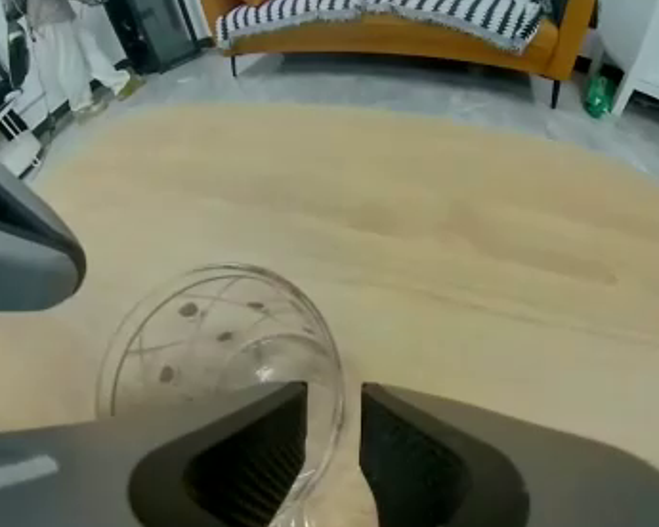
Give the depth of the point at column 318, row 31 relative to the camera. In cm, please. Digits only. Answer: 99.2
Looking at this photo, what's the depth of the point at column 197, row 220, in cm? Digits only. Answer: 23.3
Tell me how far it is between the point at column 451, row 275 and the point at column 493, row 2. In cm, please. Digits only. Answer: 122.0
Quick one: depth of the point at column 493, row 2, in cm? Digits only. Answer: 72.7
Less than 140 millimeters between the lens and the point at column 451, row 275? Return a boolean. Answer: False
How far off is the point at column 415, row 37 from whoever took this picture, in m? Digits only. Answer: 0.885
